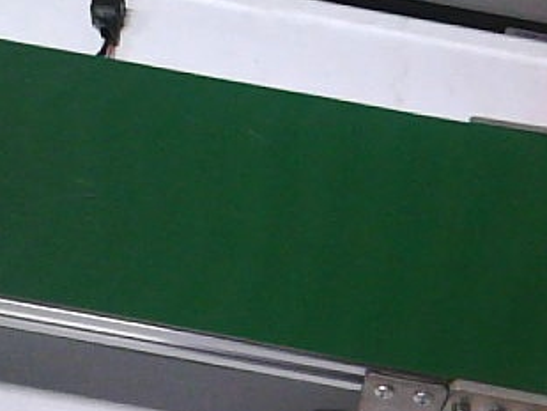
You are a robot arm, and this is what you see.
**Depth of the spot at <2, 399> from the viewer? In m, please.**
It's 0.40 metres away.

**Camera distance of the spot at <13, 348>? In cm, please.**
38 centimetres from the camera.

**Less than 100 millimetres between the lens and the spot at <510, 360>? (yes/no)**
no

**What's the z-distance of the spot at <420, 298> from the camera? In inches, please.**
14 inches from the camera.

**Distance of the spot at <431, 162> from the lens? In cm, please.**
The depth is 41 centimetres.

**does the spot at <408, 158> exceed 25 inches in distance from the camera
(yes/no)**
no

